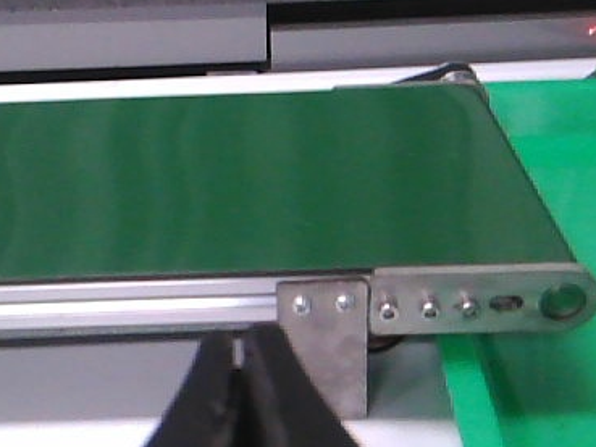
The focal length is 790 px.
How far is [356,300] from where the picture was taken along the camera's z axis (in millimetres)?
294

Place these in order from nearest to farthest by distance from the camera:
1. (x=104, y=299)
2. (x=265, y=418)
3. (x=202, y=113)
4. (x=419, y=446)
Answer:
(x=265, y=418)
(x=104, y=299)
(x=419, y=446)
(x=202, y=113)

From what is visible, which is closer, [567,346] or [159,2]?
[567,346]

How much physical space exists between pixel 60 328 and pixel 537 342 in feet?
0.661

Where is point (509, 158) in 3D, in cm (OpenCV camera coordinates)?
(9.2, -2.9, 35.6)

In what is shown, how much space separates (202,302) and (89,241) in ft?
0.174

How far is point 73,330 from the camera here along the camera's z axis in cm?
29.9

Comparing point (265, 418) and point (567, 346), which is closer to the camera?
point (265, 418)

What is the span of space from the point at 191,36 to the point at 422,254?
347 mm

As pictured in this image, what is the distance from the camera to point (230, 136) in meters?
0.376

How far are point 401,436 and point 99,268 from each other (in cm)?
13.4

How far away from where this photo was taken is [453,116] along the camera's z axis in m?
0.389

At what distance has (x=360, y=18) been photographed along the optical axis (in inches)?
23.51

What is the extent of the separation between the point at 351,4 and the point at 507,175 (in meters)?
0.289

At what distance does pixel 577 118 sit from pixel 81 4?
0.339m

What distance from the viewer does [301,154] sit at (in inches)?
14.24

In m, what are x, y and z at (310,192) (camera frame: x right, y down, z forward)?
(0.005, -0.013, 0.335)

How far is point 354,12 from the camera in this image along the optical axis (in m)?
0.593

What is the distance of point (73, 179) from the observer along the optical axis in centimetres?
34.4

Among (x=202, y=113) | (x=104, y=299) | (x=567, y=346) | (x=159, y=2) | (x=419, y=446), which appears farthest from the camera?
(x=159, y=2)

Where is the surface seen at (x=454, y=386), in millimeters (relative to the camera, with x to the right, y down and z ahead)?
(57, 59, 303)

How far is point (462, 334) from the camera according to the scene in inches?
12.66

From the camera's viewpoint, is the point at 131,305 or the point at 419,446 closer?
the point at 131,305
